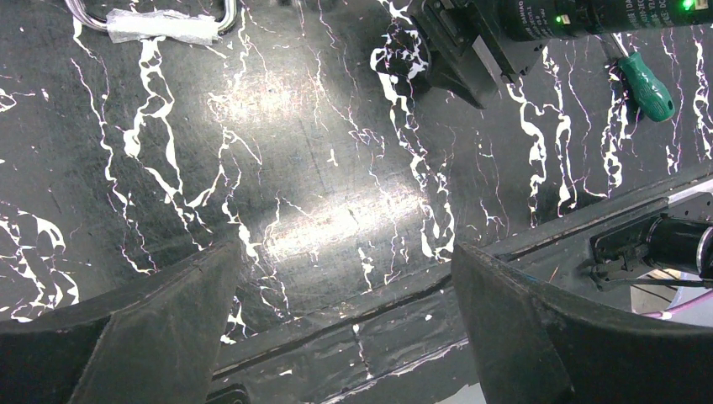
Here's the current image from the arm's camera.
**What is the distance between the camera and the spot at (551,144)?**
39.2 centimetres.

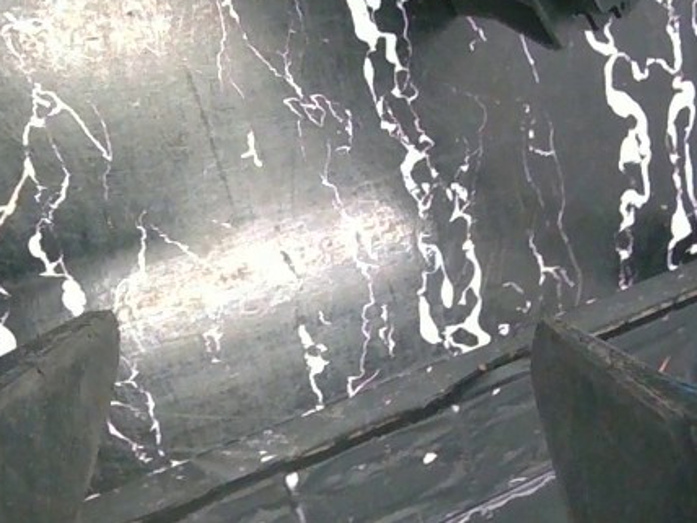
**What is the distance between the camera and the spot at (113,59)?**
29.1 centimetres.

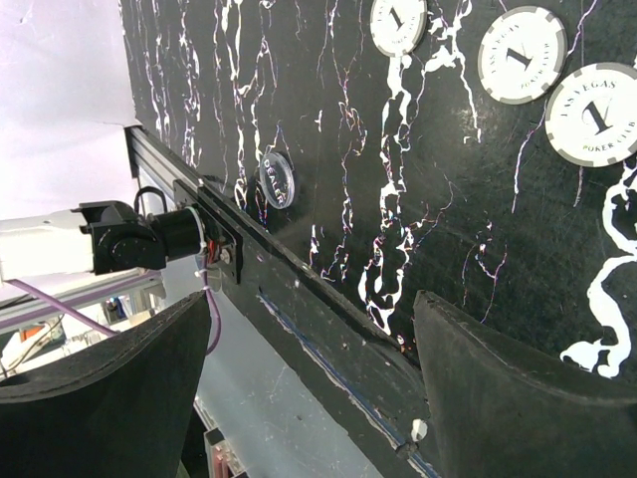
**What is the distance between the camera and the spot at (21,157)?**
68.6 centimetres.

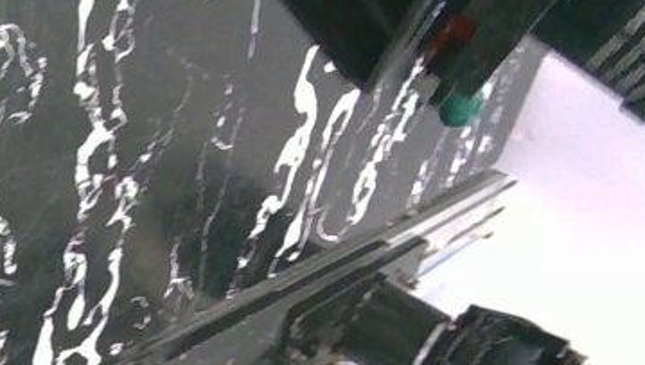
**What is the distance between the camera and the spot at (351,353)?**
54.0 centimetres.

